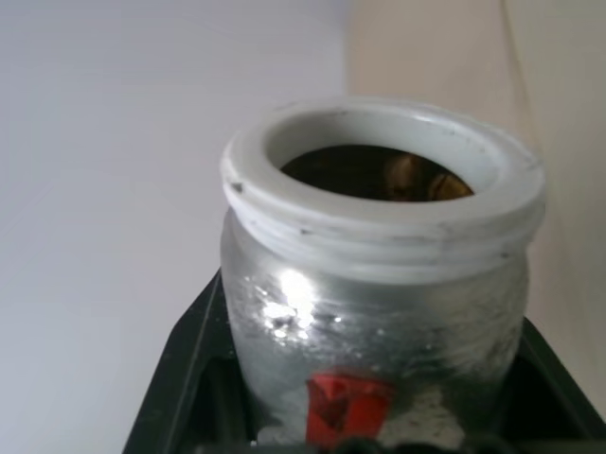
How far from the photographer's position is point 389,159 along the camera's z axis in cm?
6.7

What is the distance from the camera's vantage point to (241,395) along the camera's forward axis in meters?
0.061

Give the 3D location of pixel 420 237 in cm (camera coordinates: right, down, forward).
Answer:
(1.7, 0.2, 5.6)

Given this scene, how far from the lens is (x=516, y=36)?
0.257 m

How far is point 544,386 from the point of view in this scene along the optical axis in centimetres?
6.1

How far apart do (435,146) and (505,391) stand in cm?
4.5

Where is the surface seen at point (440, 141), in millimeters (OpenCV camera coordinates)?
(22, -14, 61)

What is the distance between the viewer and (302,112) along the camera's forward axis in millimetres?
65

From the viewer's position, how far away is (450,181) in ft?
0.210

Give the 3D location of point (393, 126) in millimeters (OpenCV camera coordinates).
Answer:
(15, -17, 62)

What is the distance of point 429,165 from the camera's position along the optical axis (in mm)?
65

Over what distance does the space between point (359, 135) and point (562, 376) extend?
0.176ft

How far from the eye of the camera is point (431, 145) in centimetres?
6.2

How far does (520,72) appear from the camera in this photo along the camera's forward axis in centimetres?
25.4

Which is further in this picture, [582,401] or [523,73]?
[523,73]

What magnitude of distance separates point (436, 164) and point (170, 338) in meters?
0.054

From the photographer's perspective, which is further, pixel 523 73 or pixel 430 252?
pixel 523 73

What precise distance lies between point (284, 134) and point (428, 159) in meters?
0.025

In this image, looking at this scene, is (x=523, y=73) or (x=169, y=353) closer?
(x=169, y=353)

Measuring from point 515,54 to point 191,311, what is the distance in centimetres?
28.8
